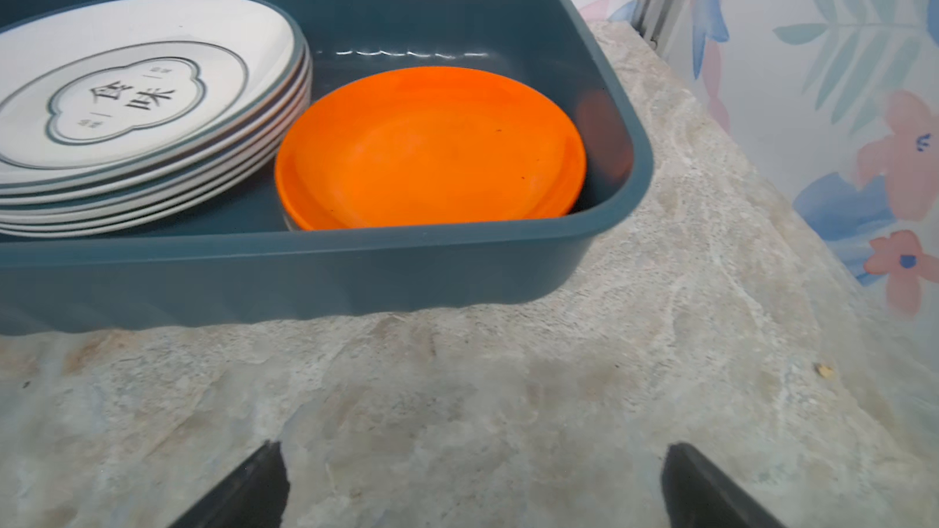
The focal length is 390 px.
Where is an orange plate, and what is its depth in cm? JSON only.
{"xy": [426, 146], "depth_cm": 22.6}
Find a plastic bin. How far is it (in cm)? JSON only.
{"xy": [383, 7], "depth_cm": 29.3}
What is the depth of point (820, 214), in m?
0.28
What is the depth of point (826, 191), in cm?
27.8
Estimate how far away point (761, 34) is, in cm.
31.8
